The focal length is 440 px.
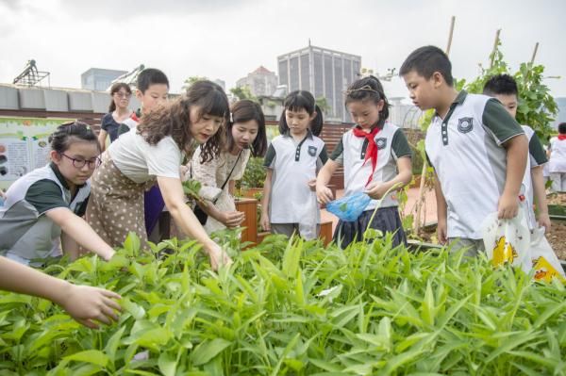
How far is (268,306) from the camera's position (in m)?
1.03

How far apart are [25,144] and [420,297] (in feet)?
17.3

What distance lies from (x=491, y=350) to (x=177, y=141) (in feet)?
5.18

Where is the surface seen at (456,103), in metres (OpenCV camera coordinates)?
(0.86, -0.42, 2.18)

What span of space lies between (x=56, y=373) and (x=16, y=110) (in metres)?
7.76

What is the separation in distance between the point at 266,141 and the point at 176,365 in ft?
7.18

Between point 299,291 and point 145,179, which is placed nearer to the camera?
point 299,291

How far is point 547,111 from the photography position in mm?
4883

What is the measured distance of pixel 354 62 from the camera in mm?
39000

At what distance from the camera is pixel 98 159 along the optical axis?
2500mm

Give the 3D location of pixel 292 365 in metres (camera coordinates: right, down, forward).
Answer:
(0.02, 0.32, 0.79)

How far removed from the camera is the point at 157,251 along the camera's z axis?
1496mm

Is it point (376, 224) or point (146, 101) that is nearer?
point (376, 224)

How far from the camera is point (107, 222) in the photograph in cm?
230

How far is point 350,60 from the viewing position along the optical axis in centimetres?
4097

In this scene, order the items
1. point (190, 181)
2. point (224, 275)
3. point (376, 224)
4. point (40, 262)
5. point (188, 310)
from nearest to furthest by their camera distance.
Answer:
point (188, 310), point (224, 275), point (40, 262), point (190, 181), point (376, 224)

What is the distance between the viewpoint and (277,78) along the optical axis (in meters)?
51.4

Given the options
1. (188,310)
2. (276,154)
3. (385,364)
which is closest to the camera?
(385,364)

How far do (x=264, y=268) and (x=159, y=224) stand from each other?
1.96 meters

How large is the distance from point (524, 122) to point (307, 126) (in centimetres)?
287

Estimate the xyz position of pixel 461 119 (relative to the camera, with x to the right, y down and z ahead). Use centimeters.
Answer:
(87, -33, 213)

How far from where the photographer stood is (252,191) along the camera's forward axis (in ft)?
19.9

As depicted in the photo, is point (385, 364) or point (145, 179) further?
point (145, 179)
